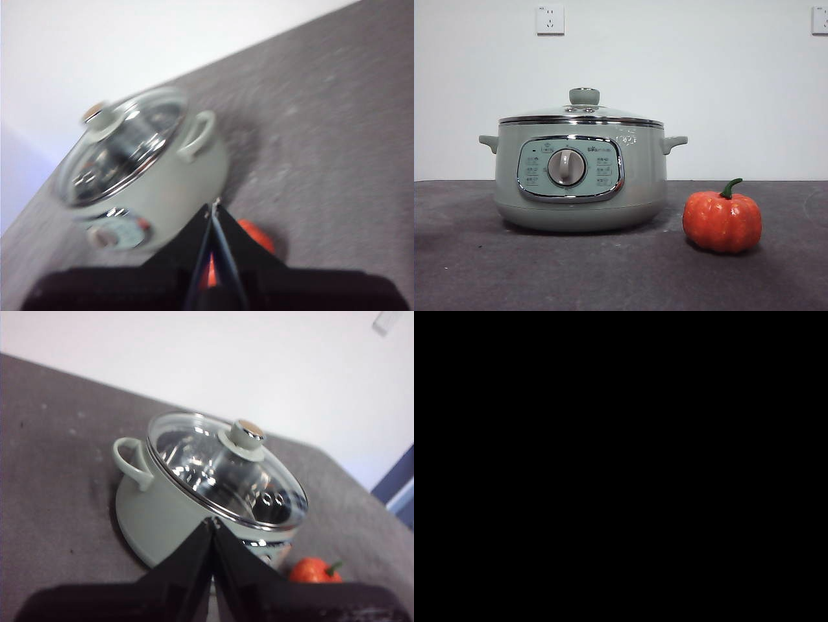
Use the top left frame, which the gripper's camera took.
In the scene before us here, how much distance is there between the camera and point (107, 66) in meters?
0.950

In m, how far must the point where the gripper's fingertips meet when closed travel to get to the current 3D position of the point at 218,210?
0.015

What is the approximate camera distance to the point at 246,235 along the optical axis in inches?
3.89

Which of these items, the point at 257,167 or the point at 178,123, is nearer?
the point at 178,123

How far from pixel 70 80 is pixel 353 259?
40.73 inches

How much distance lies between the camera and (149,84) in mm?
979

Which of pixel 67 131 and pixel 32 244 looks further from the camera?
pixel 67 131

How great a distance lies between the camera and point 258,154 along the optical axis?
0.464 m

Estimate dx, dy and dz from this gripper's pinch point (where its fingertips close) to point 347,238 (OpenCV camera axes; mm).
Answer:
(139, 60, 167)

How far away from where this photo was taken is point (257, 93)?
0.594 metres

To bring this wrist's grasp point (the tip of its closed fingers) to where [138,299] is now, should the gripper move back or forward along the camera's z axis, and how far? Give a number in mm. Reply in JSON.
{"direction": "back", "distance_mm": 81}

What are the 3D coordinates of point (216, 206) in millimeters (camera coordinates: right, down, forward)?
(2, 25, 138)

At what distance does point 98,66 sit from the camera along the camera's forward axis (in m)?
0.956

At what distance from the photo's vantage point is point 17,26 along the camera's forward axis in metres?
0.888

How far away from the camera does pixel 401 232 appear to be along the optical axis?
0.912 feet

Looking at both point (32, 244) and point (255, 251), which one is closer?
point (255, 251)

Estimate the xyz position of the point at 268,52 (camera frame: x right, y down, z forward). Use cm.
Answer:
(13.5, -24.5, 69.9)

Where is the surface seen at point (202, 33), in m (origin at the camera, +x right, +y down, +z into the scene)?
(-0.026, -0.327, 0.794)

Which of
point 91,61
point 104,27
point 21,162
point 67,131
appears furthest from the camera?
point 67,131

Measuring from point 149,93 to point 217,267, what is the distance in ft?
1.362

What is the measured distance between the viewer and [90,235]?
37.3 cm

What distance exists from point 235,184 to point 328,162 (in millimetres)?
136

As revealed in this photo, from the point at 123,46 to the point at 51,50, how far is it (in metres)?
0.253

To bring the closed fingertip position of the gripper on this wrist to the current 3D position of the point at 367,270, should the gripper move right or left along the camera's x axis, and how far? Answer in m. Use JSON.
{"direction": "right", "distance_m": 0.143}

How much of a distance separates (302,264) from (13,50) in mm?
1094

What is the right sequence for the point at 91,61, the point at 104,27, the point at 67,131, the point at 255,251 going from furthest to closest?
the point at 67,131 → the point at 91,61 → the point at 104,27 → the point at 255,251

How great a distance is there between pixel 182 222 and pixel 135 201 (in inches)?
2.78
